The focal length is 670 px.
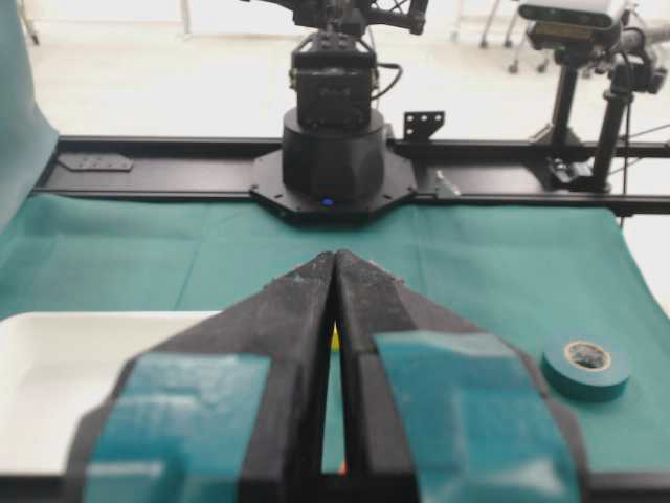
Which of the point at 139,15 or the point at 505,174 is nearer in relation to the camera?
the point at 505,174

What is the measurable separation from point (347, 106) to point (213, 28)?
12.102 feet

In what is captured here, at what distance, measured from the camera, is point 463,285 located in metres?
0.67

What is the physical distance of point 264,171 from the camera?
0.85 meters

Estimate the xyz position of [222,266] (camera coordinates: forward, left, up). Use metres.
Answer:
(0.697, 0.107, -0.021)

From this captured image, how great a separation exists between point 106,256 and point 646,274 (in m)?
0.58

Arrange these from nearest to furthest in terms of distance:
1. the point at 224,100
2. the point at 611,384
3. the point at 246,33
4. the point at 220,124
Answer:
the point at 611,384 → the point at 220,124 → the point at 224,100 → the point at 246,33

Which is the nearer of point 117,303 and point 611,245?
point 117,303

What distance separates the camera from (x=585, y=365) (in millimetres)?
94

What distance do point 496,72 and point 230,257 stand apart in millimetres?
3185

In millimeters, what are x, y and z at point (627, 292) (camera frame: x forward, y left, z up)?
(665, -304, -46)

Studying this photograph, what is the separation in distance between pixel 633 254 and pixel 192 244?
495mm

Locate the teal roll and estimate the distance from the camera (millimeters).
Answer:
(586, 366), 94 millimeters

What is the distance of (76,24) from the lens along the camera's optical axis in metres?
4.49

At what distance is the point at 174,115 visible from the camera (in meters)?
3.08

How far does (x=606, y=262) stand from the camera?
0.71 metres

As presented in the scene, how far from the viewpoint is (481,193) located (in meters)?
0.83

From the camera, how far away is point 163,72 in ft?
11.85
